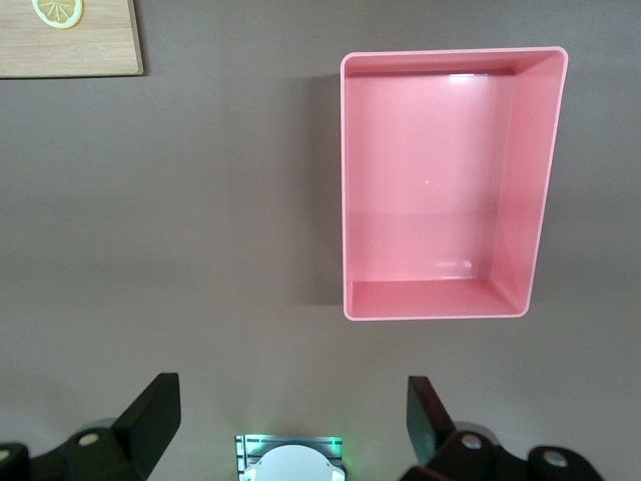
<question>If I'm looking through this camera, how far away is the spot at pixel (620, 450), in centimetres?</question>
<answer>Approximately 69.8 centimetres.</answer>
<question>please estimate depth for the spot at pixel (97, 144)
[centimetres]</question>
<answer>Approximately 53.8 centimetres.</answer>
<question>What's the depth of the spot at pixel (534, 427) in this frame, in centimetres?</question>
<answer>I'd estimate 68.5 centimetres.</answer>
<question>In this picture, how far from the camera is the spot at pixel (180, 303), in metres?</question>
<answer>Somewhere near 0.616 metres.</answer>
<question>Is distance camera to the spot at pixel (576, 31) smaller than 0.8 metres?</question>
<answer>Yes.</answer>
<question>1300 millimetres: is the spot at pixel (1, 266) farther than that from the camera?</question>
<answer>No.</answer>
